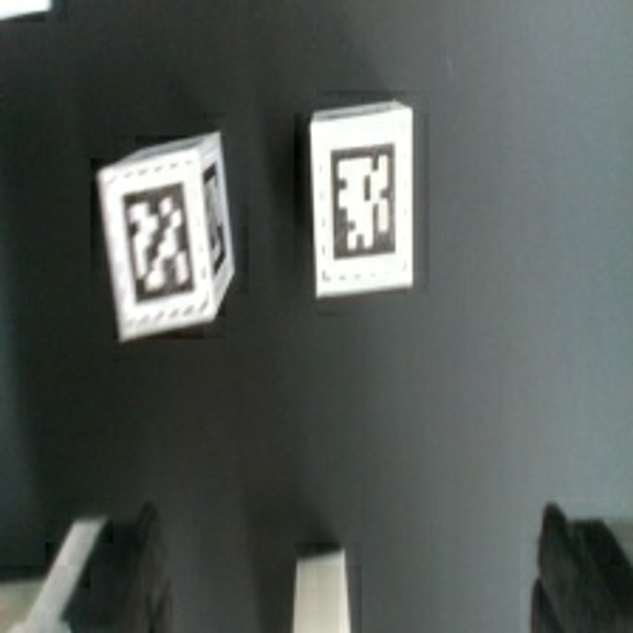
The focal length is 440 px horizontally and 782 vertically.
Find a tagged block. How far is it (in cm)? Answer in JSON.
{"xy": [360, 156], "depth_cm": 13.7}
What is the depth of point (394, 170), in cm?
13.7
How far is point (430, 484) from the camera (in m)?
0.19
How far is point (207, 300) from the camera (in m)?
0.14
